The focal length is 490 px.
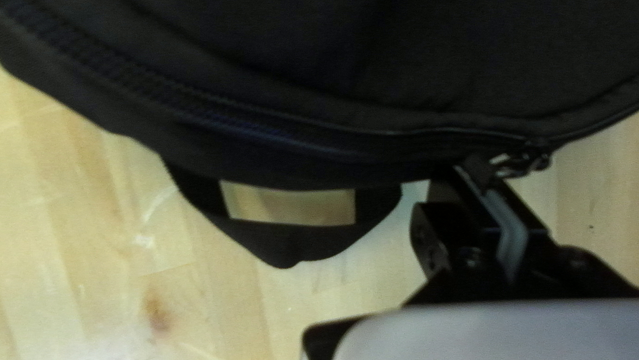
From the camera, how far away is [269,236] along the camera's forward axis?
22.9 cm

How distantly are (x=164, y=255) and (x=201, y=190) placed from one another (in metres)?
0.035

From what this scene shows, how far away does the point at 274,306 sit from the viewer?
247 millimetres

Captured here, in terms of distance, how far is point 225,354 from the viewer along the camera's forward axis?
240 millimetres

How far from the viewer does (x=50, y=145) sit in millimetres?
190

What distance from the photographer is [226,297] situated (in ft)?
0.770

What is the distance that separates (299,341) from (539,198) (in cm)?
17.0

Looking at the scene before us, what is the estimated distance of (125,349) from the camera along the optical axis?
0.715 ft

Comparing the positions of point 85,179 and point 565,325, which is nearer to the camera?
point 565,325

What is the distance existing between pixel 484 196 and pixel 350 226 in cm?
11.9

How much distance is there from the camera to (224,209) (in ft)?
0.734

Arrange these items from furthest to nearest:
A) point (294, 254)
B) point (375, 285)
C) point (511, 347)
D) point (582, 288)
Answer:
point (375, 285), point (294, 254), point (582, 288), point (511, 347)

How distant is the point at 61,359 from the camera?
20.6 cm

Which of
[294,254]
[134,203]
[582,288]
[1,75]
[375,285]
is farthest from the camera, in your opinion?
[375,285]

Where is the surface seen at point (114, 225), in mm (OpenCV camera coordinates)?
(-90, 20, 206)

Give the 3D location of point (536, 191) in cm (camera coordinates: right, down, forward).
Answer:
(13.0, 0.7, 30.8)

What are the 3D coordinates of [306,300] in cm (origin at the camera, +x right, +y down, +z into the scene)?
(-0.7, 6.3, 25.4)

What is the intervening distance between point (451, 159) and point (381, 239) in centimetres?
12.1

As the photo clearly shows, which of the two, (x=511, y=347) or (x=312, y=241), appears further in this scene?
(x=312, y=241)

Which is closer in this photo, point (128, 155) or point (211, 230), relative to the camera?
point (128, 155)

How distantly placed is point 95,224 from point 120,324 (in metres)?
0.050

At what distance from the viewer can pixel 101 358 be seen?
21.4 centimetres

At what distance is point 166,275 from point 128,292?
0.060ft
